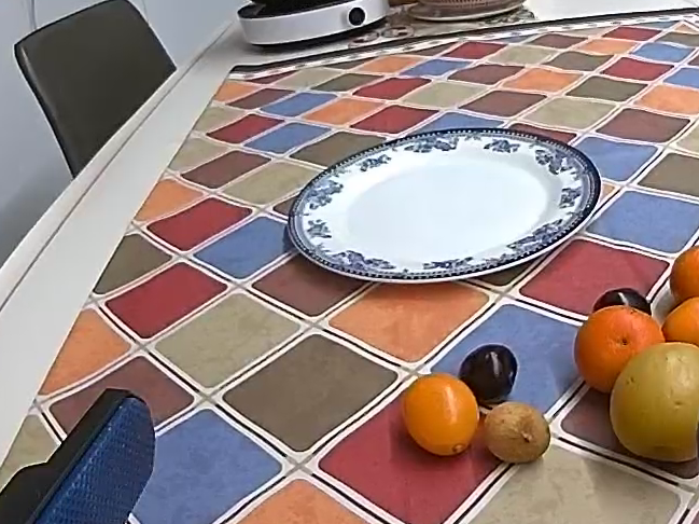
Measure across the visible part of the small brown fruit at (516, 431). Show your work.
Physical size ≈ 2.7 cm
Edge pixels: (481, 431), (548, 431)
Size in the image = 548 − 481 = 67 px
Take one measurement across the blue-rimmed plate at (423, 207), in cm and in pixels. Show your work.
Physical size ≈ 21.9 cm
Edge pixels: (288, 226), (600, 184)
Size in the image = √((600 − 288)² + (226 − 184)²) = 315 px
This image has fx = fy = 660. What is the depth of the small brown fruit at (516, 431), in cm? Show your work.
Depth = focal length × physical size / size in the image = 660 × 2.7 / 67 = 26.6 cm
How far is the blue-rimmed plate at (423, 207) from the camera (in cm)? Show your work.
Depth = focal length × physical size / size in the image = 660 × 21.9 / 315 = 45.9 cm
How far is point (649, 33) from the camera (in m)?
0.83
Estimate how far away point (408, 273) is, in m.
0.39
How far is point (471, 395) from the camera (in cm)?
28.1
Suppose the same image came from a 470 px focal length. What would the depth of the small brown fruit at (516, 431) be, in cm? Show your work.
Depth = focal length × physical size / size in the image = 470 × 2.7 / 67 = 18.9 cm
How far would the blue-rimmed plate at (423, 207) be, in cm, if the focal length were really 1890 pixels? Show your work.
Depth = focal length × physical size / size in the image = 1890 × 21.9 / 315 = 131.4 cm
